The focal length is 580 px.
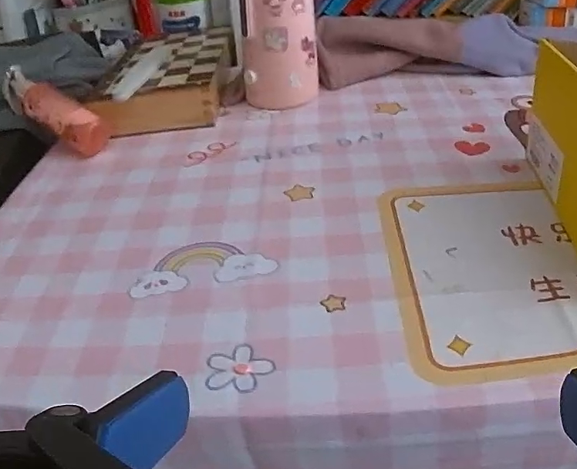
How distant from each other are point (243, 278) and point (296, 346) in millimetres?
75

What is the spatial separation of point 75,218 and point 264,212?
6.53 inches

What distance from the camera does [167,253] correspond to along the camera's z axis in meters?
0.418

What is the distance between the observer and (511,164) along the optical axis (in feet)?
1.593

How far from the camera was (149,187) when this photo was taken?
0.504 m

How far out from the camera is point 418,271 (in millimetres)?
374

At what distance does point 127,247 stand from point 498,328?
0.272 metres

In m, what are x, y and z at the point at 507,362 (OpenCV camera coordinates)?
(0.120, 0.072, 0.299)

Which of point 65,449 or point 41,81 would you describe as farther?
point 41,81

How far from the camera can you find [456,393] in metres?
0.286

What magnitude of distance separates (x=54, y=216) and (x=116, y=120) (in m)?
0.153

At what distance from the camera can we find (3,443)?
87 mm

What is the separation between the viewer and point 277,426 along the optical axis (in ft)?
0.957

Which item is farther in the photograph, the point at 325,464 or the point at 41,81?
the point at 41,81

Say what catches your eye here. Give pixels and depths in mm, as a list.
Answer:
- purple cloth (421, 47): 679 mm
- pink cylinder (278, 35): 583 mm
- pink folded umbrella (62, 113): 561 mm
- chessboard box (167, 78): 618 mm

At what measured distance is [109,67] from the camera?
2.299 ft

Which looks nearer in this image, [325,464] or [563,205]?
[325,464]

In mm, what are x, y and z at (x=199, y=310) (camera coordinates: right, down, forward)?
(-57, 48, 363)
